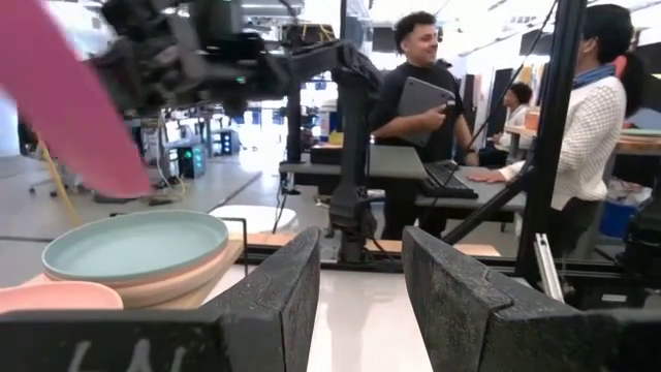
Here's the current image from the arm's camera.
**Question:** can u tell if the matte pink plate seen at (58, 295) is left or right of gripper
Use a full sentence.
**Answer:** To center on the matte pink plate seen at (58, 295), the arm must translate left.

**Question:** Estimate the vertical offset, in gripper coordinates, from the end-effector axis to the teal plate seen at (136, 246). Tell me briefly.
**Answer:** The gripper should go 15.3 cm down.

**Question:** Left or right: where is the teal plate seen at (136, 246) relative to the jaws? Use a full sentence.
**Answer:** Aligning the TCP with the teal plate seen at (136, 246) requires a shift to the left.

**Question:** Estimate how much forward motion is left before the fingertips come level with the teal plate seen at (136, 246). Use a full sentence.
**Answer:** Depth-wise, along the approach, the teal plate seen at (136, 246) lies in front of the fingers by 26.8 cm.

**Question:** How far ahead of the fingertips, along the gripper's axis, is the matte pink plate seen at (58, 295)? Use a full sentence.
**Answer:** Looking down the gripper's axis, the fingertips are behind the matte pink plate seen at (58, 295) by 12.8 cm.

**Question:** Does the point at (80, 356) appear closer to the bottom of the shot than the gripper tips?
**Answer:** Yes.

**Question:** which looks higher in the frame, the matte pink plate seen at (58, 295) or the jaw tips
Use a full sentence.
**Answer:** In the frame, the jaw tips appear higher than the matte pink plate seen at (58, 295).

